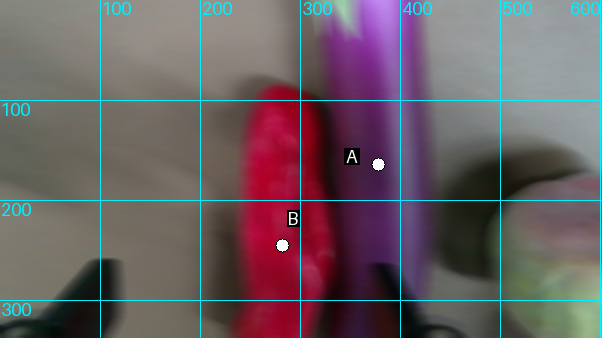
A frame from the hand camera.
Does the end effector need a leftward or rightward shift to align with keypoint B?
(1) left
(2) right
(2)
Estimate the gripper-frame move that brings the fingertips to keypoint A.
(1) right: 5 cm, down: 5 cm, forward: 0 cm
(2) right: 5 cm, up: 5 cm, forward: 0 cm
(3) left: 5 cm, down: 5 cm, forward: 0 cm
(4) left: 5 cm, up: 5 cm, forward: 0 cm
(2)
